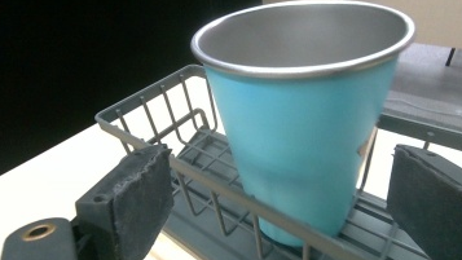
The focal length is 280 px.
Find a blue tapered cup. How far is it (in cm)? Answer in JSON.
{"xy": [298, 57], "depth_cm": 16.1}
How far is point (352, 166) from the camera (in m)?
0.125
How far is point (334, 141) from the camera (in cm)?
10.8
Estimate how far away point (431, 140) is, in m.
0.149
